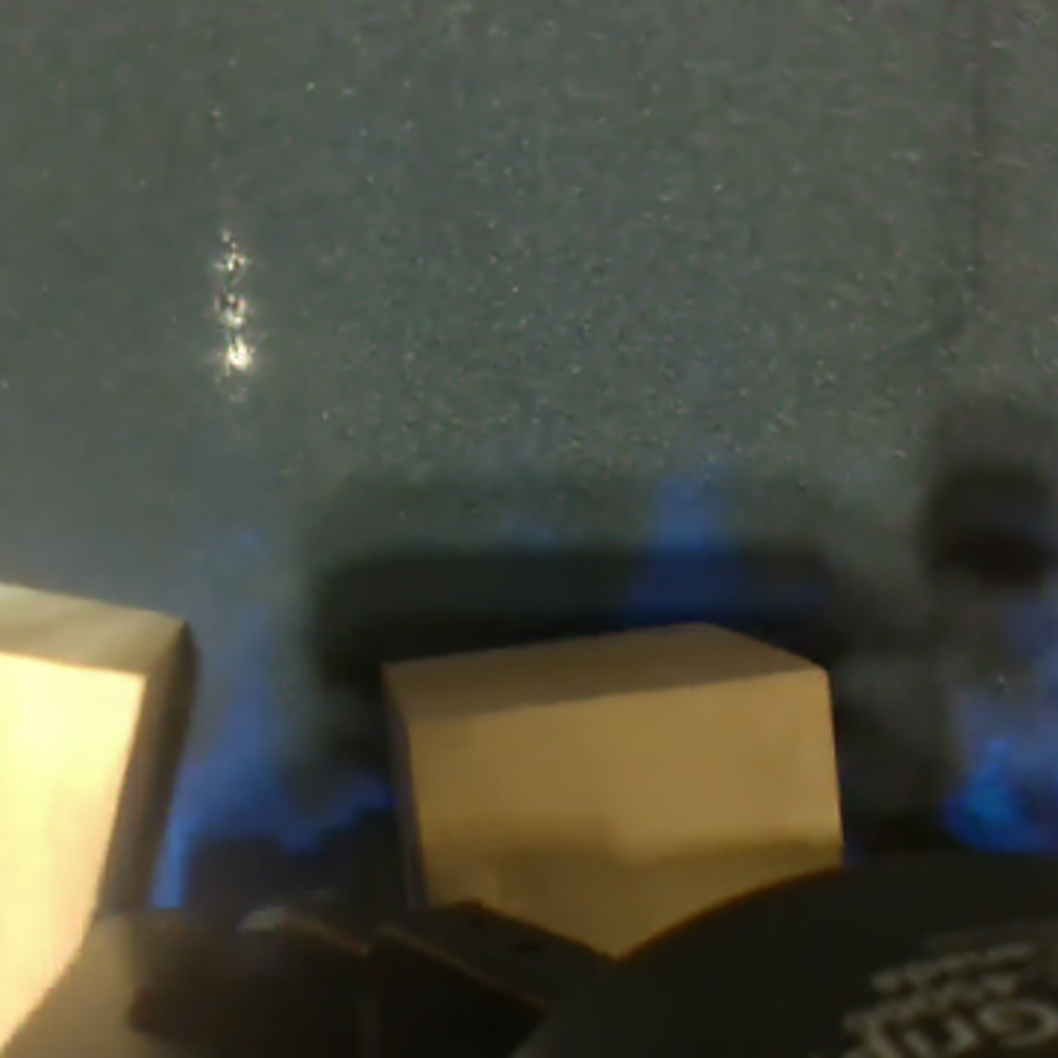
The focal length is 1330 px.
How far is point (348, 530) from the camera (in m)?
0.238
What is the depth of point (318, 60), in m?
0.234
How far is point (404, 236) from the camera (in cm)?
23.6
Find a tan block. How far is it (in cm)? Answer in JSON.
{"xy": [618, 765], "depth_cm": 18.5}
